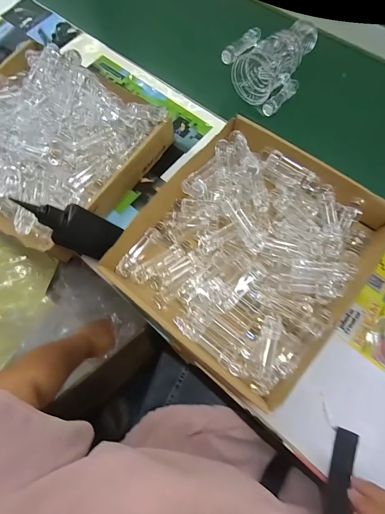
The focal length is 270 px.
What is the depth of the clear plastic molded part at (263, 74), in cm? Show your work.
Edge pixels: (238, 95), (311, 24)
Real size ≈ 18.1 cm
Size in the image = sqrt((311 - 238)^2 + (95 - 24)^2) = 102 px
Distance from the camera = focal length * real size / size in the image = 270 * 18.1 / 102 = 47.9 cm
